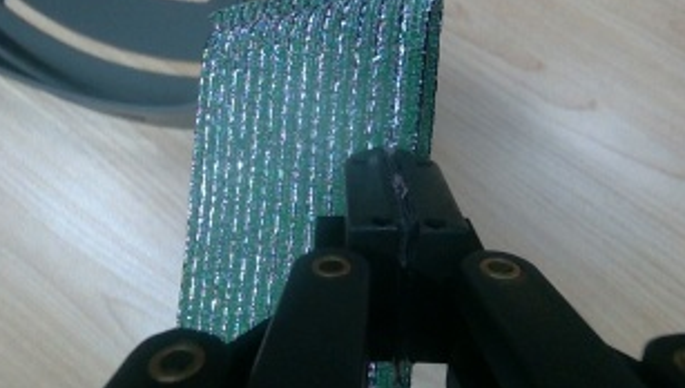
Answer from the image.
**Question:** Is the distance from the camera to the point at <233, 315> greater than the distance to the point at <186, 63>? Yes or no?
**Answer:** No

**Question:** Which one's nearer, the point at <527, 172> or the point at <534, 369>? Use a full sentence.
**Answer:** From the camera's viewpoint, the closer of the point at <527, 172> and the point at <534, 369> is the point at <534, 369>.

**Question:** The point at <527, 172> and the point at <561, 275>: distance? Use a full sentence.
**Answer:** The direct distance between the point at <527, 172> and the point at <561, 275> works out to 53 millimeters.

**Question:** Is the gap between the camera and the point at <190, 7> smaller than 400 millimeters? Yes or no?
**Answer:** Yes

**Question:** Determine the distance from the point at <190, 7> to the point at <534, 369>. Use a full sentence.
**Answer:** The distance of the point at <190, 7> from the point at <534, 369> is about 245 millimeters.

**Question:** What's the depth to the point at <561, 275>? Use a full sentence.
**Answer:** The z-distance from the camera to the point at <561, 275> is 242 millimeters.

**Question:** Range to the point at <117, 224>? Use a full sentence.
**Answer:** Looking through the camera, the point at <117, 224> is about 241 millimeters away.

